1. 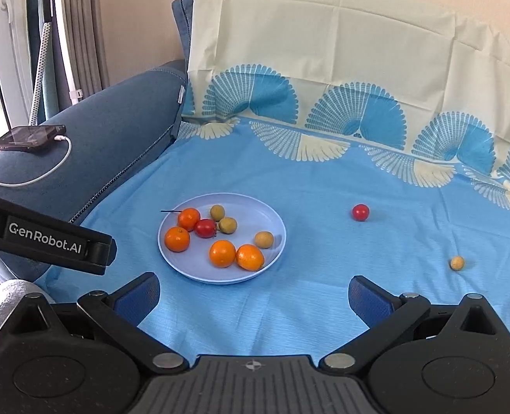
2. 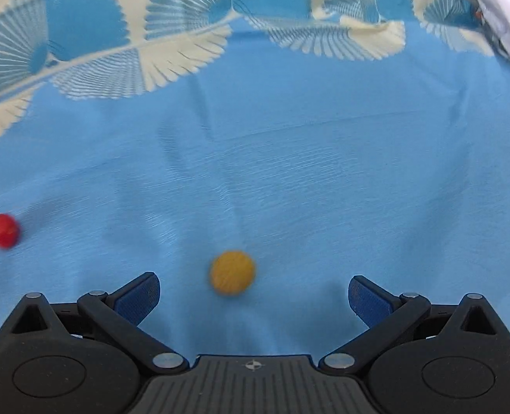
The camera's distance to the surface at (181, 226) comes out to 19.0 cm.
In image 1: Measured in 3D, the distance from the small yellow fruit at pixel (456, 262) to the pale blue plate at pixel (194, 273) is 42.5 cm.
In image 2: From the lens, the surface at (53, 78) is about 31.9 cm away.
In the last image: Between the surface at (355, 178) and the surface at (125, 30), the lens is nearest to the surface at (355, 178).
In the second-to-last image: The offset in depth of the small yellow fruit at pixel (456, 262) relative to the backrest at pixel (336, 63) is -25.0 cm.
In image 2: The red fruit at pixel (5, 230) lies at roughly 17.2 cm from the camera.
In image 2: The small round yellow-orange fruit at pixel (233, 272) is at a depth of 15.9 cm.
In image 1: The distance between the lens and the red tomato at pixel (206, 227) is 44.8 cm.
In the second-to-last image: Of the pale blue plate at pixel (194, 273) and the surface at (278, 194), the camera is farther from the surface at (278, 194).
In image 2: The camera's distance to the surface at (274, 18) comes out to 37.4 cm.
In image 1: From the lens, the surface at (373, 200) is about 54.8 cm away.
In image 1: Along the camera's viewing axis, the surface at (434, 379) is 4.4 cm out.
